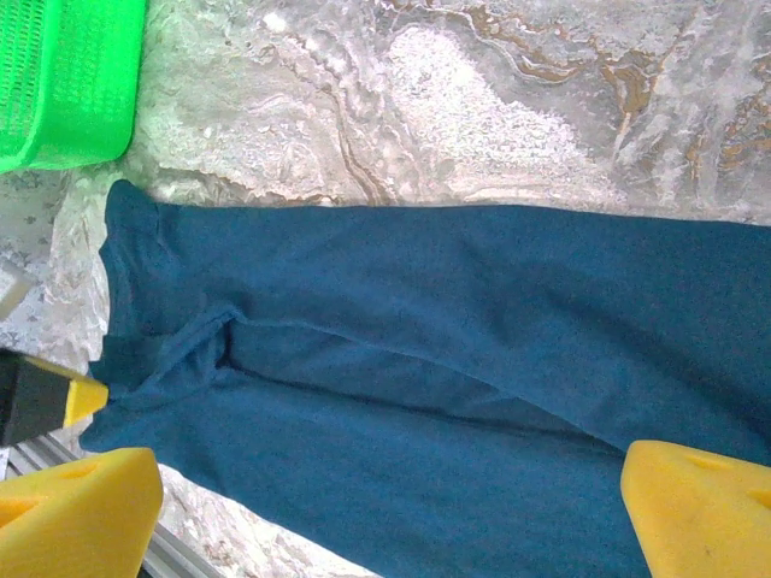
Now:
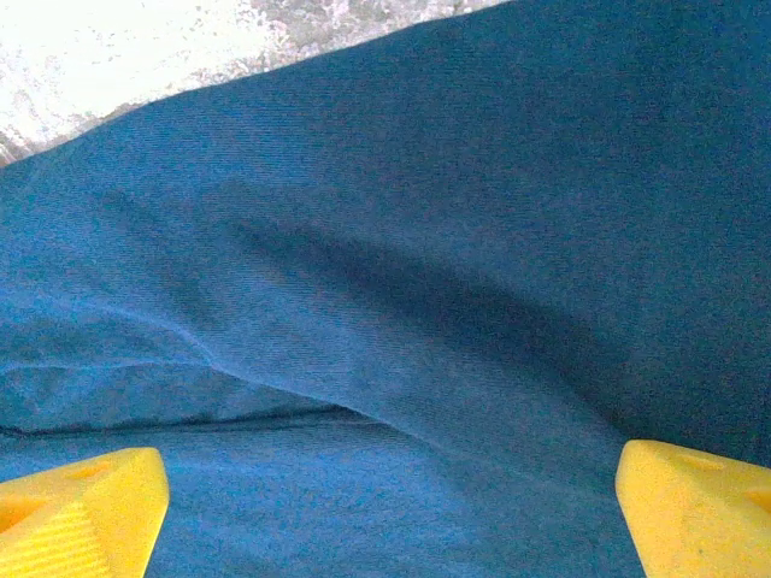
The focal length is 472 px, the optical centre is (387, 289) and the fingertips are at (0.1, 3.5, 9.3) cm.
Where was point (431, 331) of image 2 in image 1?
[677, 386]
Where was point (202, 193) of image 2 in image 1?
[531, 264]
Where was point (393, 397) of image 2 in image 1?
[629, 425]
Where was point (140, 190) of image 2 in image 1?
[488, 249]
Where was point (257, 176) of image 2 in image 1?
[578, 267]
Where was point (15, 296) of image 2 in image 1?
[343, 283]
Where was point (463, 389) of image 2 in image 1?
[692, 429]
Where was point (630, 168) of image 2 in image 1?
out of view
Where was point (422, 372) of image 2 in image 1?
[664, 411]
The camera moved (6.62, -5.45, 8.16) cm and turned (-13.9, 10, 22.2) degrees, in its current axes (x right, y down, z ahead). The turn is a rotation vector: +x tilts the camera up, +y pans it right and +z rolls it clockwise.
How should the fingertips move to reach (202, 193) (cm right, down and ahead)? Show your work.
Match in image 1: (531, 264)
Lens distortion: small
Corrected for the turn = (531, 264) rotated by (13.9, -10, -22.2) degrees = (409, 112)
Parallax in x = 409 - 202 = 207 px
Pixels from centre = 409 - 387 = 22 px
Depth = (focal length · move right - pixels from centre · move ahead) / parallax = (472 · 6.62 - 22 · 8.16) / 207 = (3124.64 - 179.52) / 207 = 2945.12 / 207 = 14.2 cm
Right of the camera = (x - centre x) · depth / focal length = (202 - 387) · 14.2 / 472 = -5.6 cm
Down from the camera = (y - centre y) · depth / focal length = (193 - 289) · 14.2 / 472 = -2.9 cm
From the fingertips = (right, down, depth) - fingertips = (-5.6, -2.9, 14.2) - (0.1, 3.5, 9.3) = (-5.7, -6.4, 4.9) cm
Would the fingertips close on that exact spot? no
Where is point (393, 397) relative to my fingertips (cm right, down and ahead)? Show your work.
Match in image 1: (629, 425)
Lens distortion: small
Corrected for the turn = (629, 425) rotated by (13.9, -10, -22.2) degrees = (540, 227)
Parallax in y = 227 - 397 = -170 px
Pixels from centre = 227 - 289 = -62 px
Depth = (focal length · move down - pixels from centre · move ahead) / parallax = (472 · (-5.45) - (-62) · 8.16) / (-170) = (-2572.4 - (-505.92)) / (-170) = -2066.48 / (-170) = 12.2 cm
Right of the camera = (x - centre x) · depth / focal length = (393 - 387) · 12.2 / 472 = 0.2 cm
Down from the camera = (y - centre y) · depth / focal length = (397 - 289) · 12.2 / 472 = 2.8 cm
From the fingertips = (right, down, depth) - fingertips = (0.2, 2.8, 12.2) - (0.1, 3.5, 9.3) = (0.1, -0.7, 2.9) cm
Would the fingertips close on that exact spot? no
